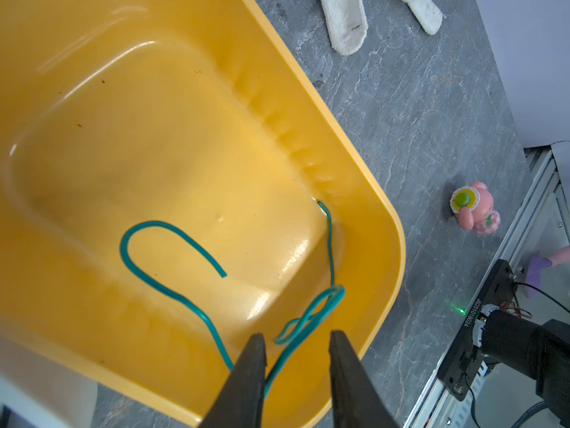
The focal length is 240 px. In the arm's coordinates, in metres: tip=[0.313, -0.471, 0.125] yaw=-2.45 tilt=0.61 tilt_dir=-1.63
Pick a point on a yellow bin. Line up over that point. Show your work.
Yellow bin: at (373, 207)
Going straight down, the gripper lands at: (233, 277)
Error right in the picture: about 0.088 m
Error up in the picture: about 0.051 m
Picture right, in the arm's axes = (cos(yaw), sin(yaw)) = (cos(-2.45), sin(-2.45)) = (-0.770, -0.638)
Picture up, in the arm's axes = (-sin(yaw), cos(yaw)) = (0.638, -0.770)
Move = error right * picture right + error up * picture up = 0.088 * (-0.770, -0.638) + 0.051 * (0.638, -0.770) = (-0.035, -0.095) m
Target = tip + move = (0.313, -0.471) + (-0.035, -0.095) = (0.278, -0.566) m
Length of the move = sqrt((-0.035)^2 + (-0.095)^2) = 0.101 m
Lined up already (within 0.02 m)? 0.101 >= 0.02, so no
